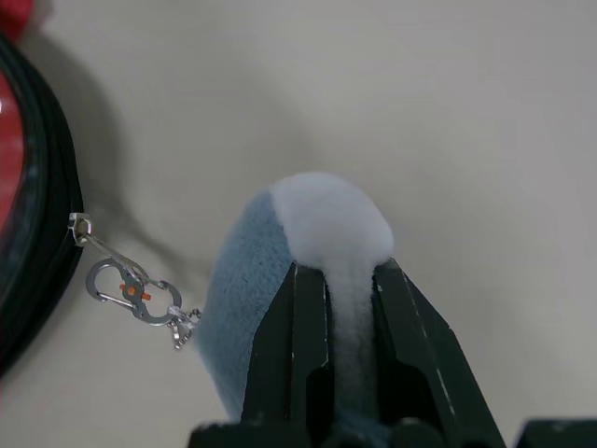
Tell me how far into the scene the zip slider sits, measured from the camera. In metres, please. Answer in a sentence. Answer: That's 0.139 m.
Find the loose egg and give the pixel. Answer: I can't answer that: there isn't a loose egg in the photo.
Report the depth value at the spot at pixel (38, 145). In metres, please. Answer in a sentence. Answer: I'd say 0.133 m.
